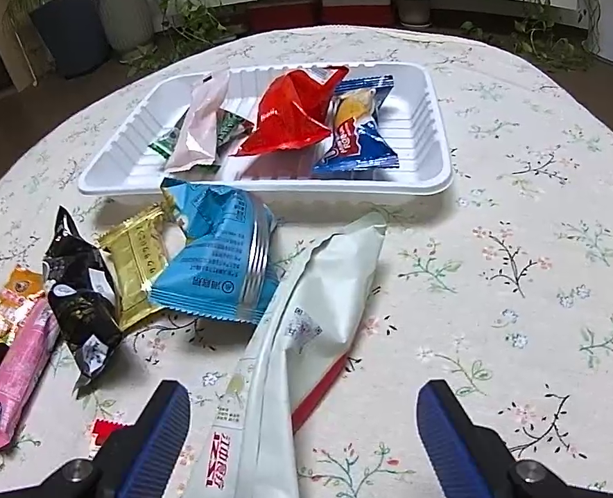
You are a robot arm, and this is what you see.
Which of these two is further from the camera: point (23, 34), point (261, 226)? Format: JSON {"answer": "point (23, 34)"}
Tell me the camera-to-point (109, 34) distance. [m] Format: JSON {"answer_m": 1.99}
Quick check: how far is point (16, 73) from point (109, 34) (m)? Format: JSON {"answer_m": 0.98}
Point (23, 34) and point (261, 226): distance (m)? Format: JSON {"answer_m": 3.07}
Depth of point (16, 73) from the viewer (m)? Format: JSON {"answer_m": 2.30}
